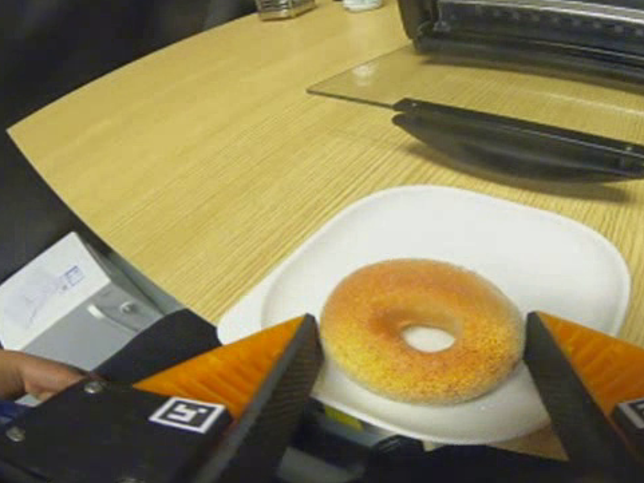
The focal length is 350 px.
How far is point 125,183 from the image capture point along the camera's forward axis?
28.8 cm

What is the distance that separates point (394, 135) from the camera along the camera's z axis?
0.804 ft

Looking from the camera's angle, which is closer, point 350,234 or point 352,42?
point 350,234

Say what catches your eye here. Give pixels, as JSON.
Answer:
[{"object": "white box", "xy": [56, 297]}, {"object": "white plate", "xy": [518, 244]}, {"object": "golden doughnut", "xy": [378, 345]}]

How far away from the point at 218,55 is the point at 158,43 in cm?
47.3

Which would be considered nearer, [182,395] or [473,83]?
[182,395]

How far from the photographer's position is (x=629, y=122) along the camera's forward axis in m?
0.18

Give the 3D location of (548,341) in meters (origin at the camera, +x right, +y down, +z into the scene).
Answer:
(0.079, 0.040, 0.103)

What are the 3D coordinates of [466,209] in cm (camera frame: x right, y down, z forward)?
(7.8, -1.7, 17.7)

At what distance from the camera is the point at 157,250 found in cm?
22.0

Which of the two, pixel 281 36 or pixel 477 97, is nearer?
pixel 477 97

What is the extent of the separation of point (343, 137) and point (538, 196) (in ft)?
0.49

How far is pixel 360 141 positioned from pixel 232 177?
0.329 ft

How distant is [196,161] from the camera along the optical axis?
0.921 ft

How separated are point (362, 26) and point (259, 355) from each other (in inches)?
19.29

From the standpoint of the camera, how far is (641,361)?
0.233ft

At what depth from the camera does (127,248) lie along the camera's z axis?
8.98 inches

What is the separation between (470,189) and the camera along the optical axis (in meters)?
0.20
